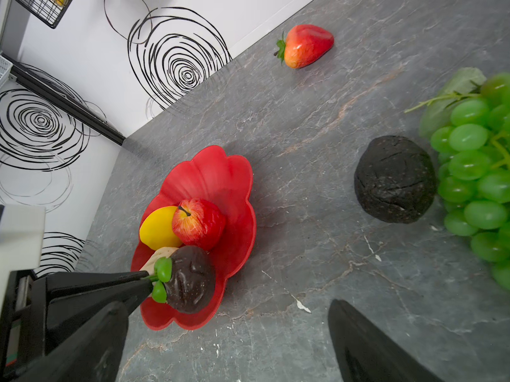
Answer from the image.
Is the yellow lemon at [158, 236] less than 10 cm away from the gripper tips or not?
no

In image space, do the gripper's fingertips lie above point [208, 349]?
Yes.

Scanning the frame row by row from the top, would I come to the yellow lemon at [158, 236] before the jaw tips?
Yes.

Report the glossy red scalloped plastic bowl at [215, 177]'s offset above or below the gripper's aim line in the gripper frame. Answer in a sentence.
The gripper's vertical error to the glossy red scalloped plastic bowl at [215, 177], expressed in its own frame, is 5.8 cm down.

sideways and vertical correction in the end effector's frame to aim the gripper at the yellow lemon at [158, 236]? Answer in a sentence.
In the gripper's frame, pointing the fingers straight at the yellow lemon at [158, 236] calls for a shift of 10.4 cm left and 12.4 cm down.

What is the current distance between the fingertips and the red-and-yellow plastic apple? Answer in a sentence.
From the fingertips, the distance to the red-and-yellow plastic apple comes to 18.9 cm.

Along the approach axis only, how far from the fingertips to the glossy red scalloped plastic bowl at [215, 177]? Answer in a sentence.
Measured along the approach axis, the fingertips are short of the glossy red scalloped plastic bowl by 27.3 cm.

